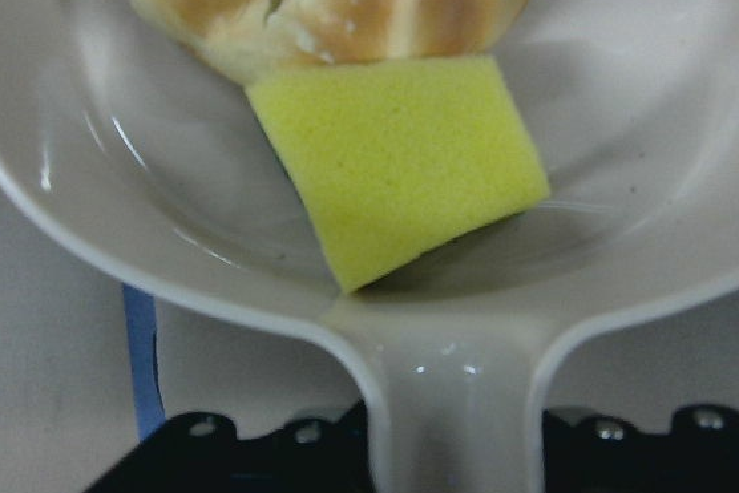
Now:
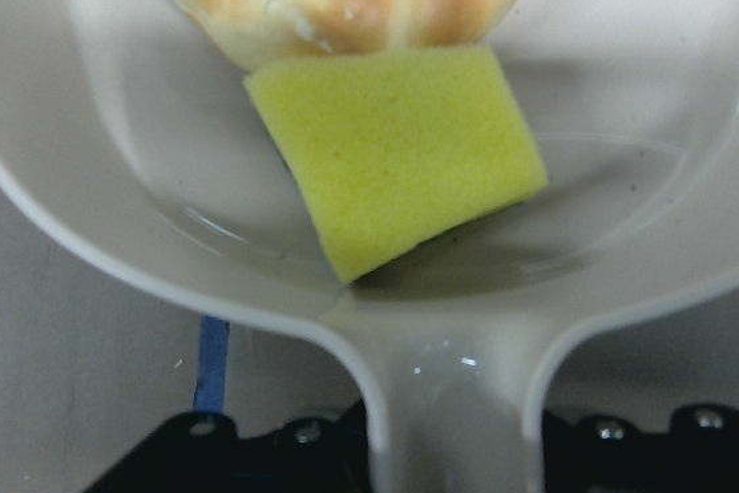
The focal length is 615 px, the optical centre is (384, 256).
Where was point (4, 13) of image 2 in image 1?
out of view
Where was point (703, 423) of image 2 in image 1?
on the gripper
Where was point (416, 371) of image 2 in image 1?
moved
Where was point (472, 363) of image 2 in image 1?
moved
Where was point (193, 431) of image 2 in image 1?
on the gripper
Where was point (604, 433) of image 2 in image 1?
on the gripper
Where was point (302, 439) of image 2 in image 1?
on the gripper
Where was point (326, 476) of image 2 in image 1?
on the gripper
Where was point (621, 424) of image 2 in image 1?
on the gripper
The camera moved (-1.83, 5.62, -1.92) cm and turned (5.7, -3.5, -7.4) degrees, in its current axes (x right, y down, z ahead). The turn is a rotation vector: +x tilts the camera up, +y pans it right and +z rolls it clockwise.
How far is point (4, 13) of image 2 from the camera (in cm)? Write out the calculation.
Match in image 1: out of view, so can't triangulate
Estimated depth ≈ 15.3 cm
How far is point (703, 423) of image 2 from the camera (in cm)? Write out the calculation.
Match in image 1: it moves with the camera, so can't triangulate
Estimated depth ≈ 10.5 cm
